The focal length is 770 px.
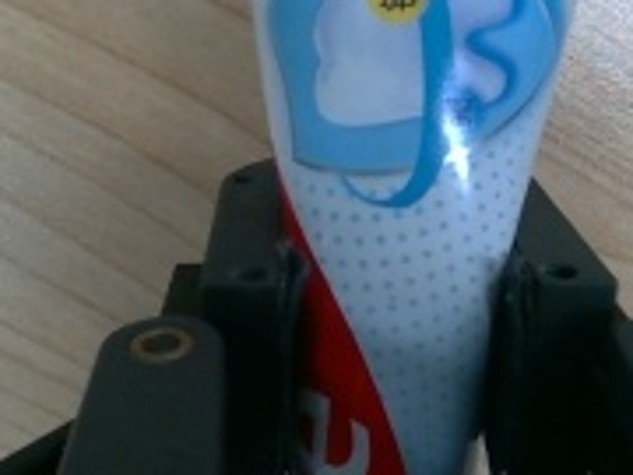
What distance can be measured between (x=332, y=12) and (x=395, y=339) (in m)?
0.032

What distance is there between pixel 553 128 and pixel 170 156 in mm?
57

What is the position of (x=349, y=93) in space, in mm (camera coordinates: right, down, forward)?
(3, -13, 70)

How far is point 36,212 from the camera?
0.119 meters

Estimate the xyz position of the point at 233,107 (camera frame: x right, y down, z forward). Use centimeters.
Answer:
(-1.2, -2.0, 11.3)

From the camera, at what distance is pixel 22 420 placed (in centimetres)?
13.0

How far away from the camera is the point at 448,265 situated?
7.5 centimetres

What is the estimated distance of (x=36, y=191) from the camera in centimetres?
11.7

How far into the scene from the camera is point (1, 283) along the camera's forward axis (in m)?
0.122

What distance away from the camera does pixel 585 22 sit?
0.108 m

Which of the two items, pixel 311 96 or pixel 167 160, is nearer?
pixel 311 96

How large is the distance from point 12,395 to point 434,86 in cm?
9.4

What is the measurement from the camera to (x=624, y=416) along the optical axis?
0.069m

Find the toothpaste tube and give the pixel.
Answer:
(423,19)

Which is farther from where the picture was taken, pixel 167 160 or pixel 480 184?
pixel 167 160

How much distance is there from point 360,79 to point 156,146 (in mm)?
54

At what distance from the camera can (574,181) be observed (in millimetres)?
115
